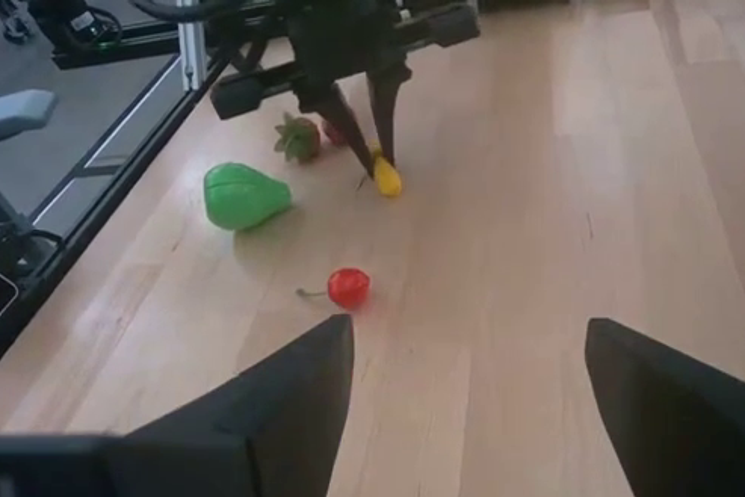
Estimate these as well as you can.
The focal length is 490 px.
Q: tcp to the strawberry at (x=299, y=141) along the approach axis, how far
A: About 31.9 cm, forward only.
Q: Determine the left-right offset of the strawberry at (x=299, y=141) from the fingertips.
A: Best guess: 11.4 cm to the left.
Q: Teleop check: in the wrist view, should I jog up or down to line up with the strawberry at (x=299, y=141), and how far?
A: Target offset 1.2 cm up.
